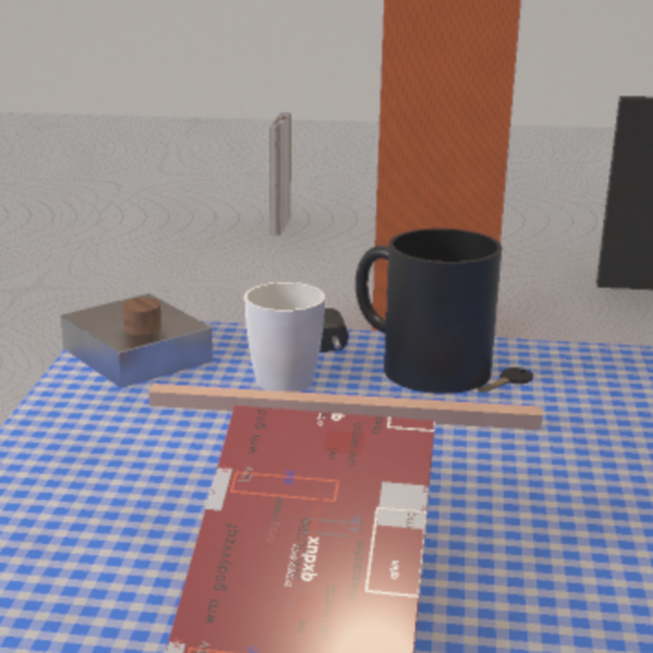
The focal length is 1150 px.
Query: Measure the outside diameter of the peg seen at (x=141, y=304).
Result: 0.028m
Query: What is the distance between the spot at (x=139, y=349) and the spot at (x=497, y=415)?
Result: 0.252m
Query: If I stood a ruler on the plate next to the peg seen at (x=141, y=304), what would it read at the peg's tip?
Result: 0.018m
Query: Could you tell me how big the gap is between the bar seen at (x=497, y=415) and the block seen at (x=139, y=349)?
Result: 0.027m
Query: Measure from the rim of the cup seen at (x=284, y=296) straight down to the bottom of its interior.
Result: 0.061m
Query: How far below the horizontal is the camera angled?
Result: 22°
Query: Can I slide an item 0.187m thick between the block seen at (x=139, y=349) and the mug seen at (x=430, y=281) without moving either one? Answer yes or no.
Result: no
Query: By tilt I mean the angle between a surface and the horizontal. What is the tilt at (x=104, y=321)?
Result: 0°
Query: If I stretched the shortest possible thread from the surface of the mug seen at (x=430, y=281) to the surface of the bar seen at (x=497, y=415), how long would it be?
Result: 0.034m
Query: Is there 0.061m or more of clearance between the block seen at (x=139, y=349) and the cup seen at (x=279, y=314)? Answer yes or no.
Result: no
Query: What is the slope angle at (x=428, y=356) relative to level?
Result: 90°
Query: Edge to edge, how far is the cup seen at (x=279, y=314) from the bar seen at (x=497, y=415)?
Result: 0.017m
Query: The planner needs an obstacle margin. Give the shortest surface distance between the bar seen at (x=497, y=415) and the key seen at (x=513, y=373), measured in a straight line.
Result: 0.038m
